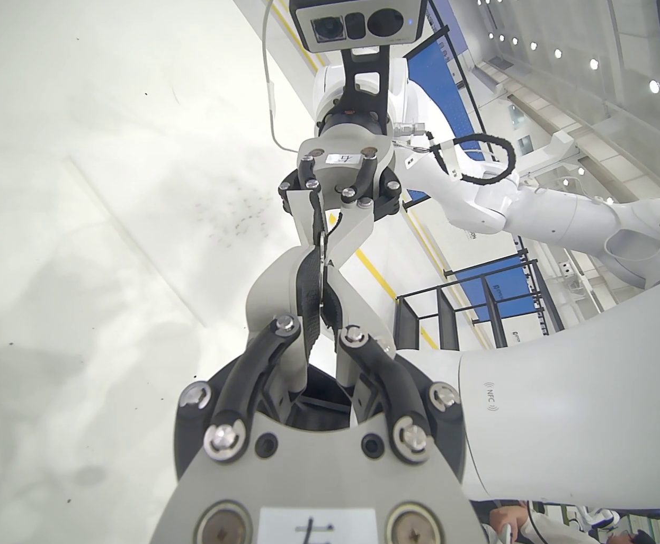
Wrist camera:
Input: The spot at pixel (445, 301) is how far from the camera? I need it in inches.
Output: 85.3 in
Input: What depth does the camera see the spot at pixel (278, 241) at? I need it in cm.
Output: 38.9 cm
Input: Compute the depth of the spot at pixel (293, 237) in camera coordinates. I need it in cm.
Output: 41.8 cm
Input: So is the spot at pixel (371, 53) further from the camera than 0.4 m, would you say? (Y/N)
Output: N
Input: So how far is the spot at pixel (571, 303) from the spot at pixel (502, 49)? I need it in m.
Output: 5.643 m
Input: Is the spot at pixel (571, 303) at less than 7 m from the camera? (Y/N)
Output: Y
